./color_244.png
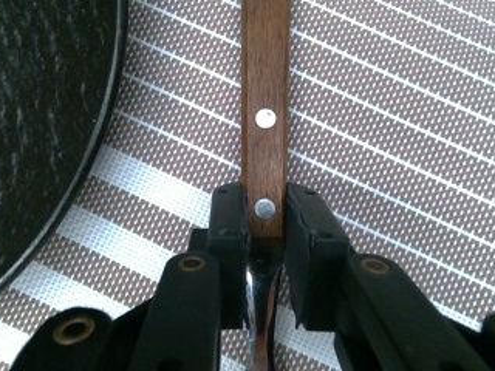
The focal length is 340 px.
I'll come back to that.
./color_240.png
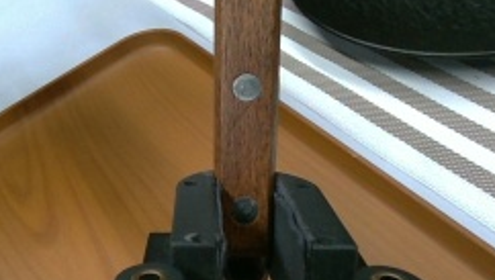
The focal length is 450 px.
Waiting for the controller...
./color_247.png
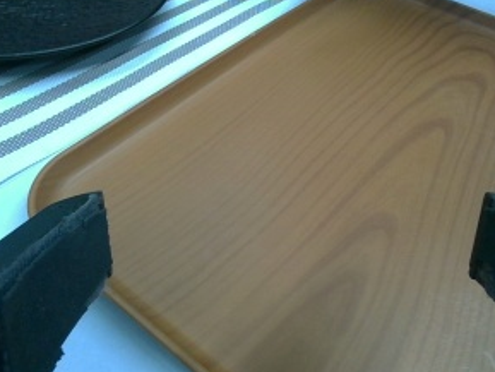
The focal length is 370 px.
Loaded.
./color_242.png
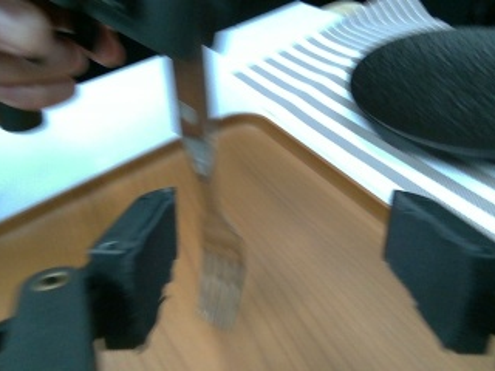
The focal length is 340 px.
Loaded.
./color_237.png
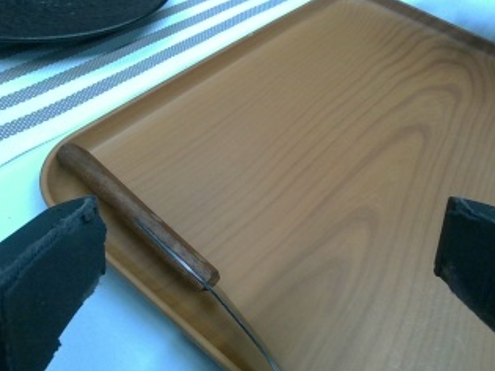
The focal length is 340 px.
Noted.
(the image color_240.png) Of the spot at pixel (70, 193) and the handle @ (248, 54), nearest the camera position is the handle @ (248, 54).
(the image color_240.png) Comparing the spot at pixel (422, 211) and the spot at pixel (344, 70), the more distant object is the spot at pixel (344, 70).
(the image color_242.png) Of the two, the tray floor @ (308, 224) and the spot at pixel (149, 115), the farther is the spot at pixel (149, 115).
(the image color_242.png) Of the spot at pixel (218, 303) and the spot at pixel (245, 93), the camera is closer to the spot at pixel (218, 303).
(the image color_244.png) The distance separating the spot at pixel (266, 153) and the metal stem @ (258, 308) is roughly 4 cm.
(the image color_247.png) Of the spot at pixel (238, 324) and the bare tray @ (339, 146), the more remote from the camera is the bare tray @ (339, 146).
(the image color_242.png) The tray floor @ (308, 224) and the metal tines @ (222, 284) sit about 7 cm from each other.
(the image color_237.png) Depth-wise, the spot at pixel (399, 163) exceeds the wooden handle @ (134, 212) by 7 cm.
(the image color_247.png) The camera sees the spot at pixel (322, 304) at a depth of 15 cm.
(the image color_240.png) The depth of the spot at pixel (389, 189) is 21 cm.
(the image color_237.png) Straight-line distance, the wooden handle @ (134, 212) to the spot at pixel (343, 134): 14 cm.
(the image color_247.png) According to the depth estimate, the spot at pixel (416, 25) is 32 cm from the camera.
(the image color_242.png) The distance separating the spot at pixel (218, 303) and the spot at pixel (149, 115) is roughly 24 cm.
